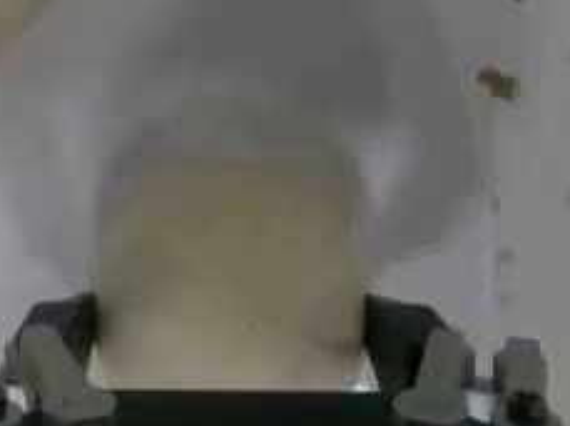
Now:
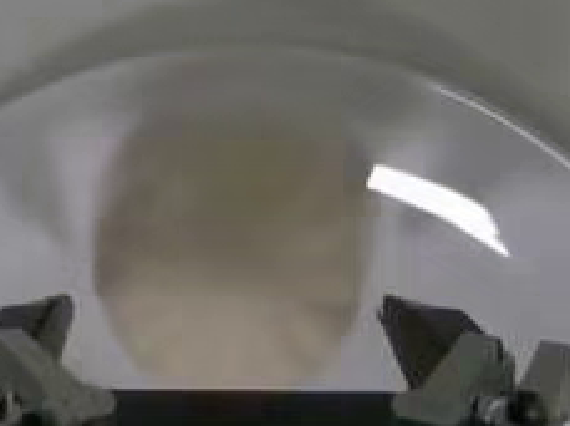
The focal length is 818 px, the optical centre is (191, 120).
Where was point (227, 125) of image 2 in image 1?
out of view
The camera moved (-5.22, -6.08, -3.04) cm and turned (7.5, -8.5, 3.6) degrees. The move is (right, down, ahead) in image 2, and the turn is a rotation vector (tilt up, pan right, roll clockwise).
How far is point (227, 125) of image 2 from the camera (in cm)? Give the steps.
Match in image 1: out of view, so can't triangulate
Estimated depth ≈ 24.8 cm
